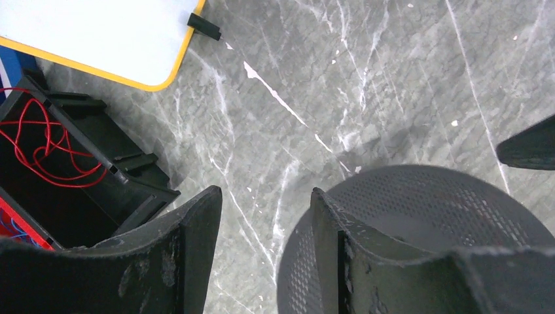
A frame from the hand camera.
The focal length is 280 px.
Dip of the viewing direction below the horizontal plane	79 deg
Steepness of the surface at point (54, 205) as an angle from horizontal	90 deg
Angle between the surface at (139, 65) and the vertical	35 deg
